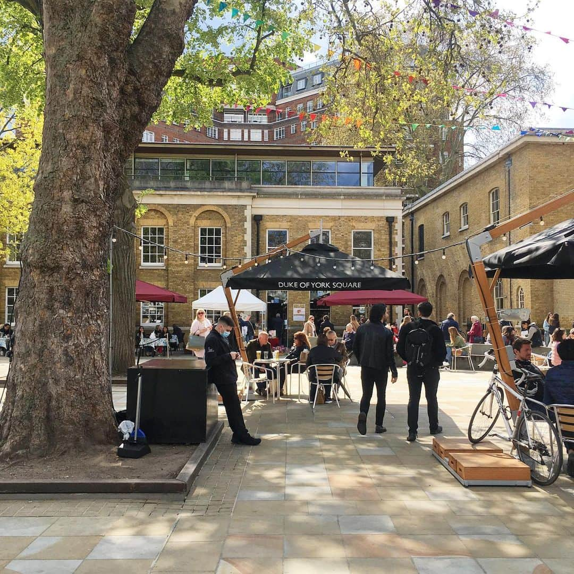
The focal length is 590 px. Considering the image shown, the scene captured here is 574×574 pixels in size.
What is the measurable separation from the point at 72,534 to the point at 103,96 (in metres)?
4.55

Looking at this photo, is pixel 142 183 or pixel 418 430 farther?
pixel 142 183

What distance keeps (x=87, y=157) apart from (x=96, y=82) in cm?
85

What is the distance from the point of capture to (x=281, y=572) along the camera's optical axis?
11.9ft

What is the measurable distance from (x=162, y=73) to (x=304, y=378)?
32.4 feet

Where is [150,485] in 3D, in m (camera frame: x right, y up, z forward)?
(-1.22, -1.76, 5.25)

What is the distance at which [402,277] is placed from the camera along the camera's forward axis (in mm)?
10586

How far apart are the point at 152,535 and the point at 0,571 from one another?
102 cm

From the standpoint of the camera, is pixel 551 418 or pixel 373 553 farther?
pixel 551 418

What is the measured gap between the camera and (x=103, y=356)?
6.57 metres

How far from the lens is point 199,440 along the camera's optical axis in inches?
271

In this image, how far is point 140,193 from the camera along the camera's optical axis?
2652 cm

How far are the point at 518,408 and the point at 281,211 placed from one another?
22.1 meters

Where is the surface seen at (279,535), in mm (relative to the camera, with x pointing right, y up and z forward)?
(-55, -1791, 4250)

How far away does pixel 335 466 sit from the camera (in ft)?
20.6

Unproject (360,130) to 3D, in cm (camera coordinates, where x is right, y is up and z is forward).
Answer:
(155, 332, 1254)

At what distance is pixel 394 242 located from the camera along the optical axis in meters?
27.6

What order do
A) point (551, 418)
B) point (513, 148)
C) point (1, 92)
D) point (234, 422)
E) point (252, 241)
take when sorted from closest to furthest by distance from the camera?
1. point (551, 418)
2. point (234, 422)
3. point (1, 92)
4. point (513, 148)
5. point (252, 241)

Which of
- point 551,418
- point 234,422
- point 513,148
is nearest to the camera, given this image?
point 551,418

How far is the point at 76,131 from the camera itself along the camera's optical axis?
6.42 metres

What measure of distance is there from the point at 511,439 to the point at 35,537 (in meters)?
4.60

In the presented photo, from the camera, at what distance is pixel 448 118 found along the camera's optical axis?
3506 cm

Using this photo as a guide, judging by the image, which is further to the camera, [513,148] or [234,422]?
[513,148]
